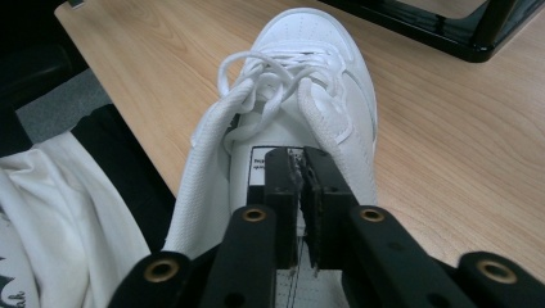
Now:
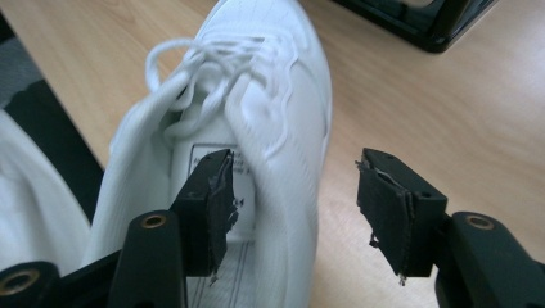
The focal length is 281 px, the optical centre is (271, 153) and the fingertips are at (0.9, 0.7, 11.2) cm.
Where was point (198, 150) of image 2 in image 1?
[258, 152]
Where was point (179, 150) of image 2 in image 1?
[238, 154]
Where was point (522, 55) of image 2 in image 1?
out of view
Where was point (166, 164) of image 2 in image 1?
[225, 169]
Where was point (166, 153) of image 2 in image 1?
[225, 158]
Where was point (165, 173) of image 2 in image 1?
[225, 178]
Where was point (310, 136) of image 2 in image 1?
[365, 134]
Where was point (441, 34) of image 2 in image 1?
[483, 43]
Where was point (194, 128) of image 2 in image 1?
[254, 131]
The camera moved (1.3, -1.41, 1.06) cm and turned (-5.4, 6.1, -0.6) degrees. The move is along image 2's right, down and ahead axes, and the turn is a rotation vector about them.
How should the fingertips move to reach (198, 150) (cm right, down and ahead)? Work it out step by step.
Match in image 1: (258, 152)
Lens distortion: small
Corrected for the turn = (258, 152) rotated by (5.4, -6.1, 0.6) degrees = (228, 125)
Disparity in x = 228 - 198 = 30 px
Pixels from centre = 228 - 271 = -43 px
Depth = (focal length × move right - pixels from centre × move ahead) / disparity = (281 × 1.3 - (-43) × 1.06) / 30 = (365.3 - (-45.58)) / 30 = 410.88 / 30 = 13.7 cm
Right of the camera = (x - centre x) × depth / focal length = (198 - 271) × 13.7 / 281 = -3.6 cm
Down from the camera = (y - centre y) × depth / focal length = (150 - 153) × 13.7 / 281 = -0.1 cm
Offset = (right, down, depth) - fingertips = (-3.6, -0.1, 13.7) - (0.9, 0.7, 11.2) = (-4.5, -0.8, 2.5) cm
Between the fingers? no
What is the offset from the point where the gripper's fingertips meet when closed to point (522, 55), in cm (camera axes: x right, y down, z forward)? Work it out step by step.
Match in image 1: out of view, so can't triangulate
Depth ≈ 23.1 cm
Right of the camera ≈ 20.8 cm
Down from the camera ≈ -8.2 cm
Offset = (right, down, depth) - fingertips = (20.8, -8.2, 23.1) - (0.9, 0.7, 11.2) = (19.9, -8.9, 11.9) cm
Between the fingers? no
